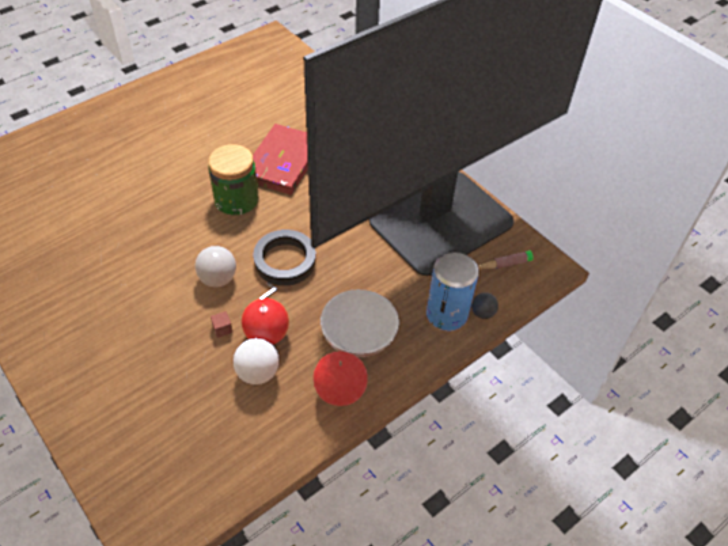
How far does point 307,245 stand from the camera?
4.119 ft

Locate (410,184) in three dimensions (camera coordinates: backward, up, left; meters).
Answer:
(-1.175, 0.140, -0.074)

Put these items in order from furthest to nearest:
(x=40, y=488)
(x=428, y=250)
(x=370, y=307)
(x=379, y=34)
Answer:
(x=40, y=488), (x=428, y=250), (x=370, y=307), (x=379, y=34)

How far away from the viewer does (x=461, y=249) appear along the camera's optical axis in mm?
1279

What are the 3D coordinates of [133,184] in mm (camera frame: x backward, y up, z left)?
(-1367, 165, 427)

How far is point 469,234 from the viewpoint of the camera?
51.20 inches

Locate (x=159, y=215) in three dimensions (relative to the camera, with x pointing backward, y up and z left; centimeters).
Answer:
(-132.0, 10.3, 36.6)

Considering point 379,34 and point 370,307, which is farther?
point 370,307

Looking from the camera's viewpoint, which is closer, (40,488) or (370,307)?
(370,307)

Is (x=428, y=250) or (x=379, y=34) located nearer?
(x=379, y=34)

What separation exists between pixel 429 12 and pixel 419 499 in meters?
1.27

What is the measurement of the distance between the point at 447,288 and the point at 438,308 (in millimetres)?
59

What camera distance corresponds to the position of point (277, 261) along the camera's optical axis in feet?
4.14

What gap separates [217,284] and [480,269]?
439 millimetres

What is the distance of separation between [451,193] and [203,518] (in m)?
0.67

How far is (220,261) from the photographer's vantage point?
3.869 ft

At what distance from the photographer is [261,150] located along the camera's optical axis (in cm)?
139.9

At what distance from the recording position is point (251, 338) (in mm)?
1122

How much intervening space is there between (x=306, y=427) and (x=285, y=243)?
0.35 metres

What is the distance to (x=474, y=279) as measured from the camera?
109.9 cm

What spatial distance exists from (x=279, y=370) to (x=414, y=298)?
25.6cm

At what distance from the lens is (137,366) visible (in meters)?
1.13

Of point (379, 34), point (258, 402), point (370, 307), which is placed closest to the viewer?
point (379, 34)
